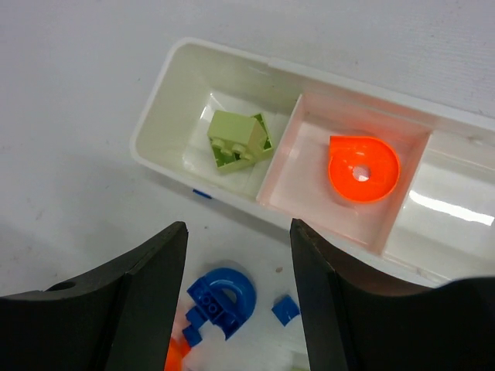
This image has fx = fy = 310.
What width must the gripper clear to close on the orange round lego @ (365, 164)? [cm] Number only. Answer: 4.7
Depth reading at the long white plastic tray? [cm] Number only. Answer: 21.4
